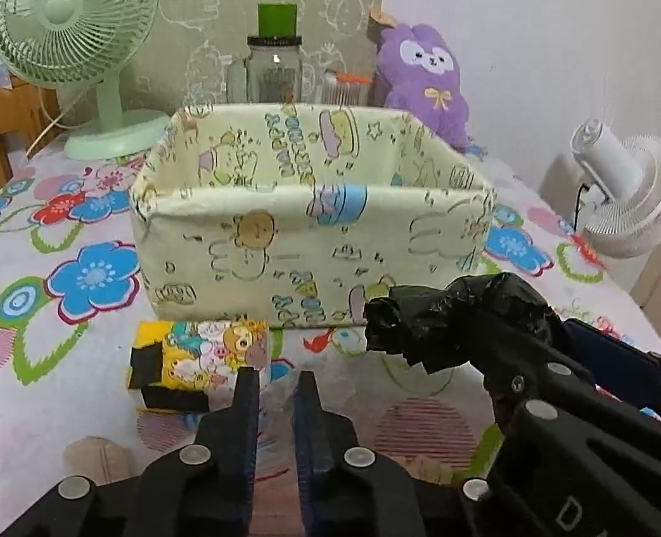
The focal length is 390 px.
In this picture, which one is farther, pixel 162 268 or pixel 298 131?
pixel 298 131

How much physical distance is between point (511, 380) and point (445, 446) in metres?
0.11

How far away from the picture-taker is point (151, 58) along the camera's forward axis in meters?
0.52

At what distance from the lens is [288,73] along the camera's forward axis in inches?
18.16

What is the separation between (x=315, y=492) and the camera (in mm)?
71

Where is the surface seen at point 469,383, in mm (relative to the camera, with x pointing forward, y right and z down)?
(220, 87, 69)

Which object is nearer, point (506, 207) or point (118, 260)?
point (118, 260)

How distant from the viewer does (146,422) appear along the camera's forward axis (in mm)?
175

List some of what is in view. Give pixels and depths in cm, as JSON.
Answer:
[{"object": "green fan", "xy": [71, 26], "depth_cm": 28.7}, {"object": "bin", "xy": [305, 230], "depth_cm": 19.0}, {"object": "bench", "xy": [1, 407], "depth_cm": 15.8}, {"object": "yellow pouch", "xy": [198, 355], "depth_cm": 18.7}]

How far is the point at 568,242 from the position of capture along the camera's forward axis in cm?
37.4

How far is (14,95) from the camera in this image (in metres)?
0.44

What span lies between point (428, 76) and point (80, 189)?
48.8 cm

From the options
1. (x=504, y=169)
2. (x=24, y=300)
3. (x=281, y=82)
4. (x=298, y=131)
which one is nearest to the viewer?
(x=24, y=300)

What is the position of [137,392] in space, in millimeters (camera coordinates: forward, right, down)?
(166, -93, 61)

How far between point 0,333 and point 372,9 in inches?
25.86

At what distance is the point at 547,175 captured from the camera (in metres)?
0.79

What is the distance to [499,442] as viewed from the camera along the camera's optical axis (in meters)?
0.19

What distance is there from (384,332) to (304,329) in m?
0.11
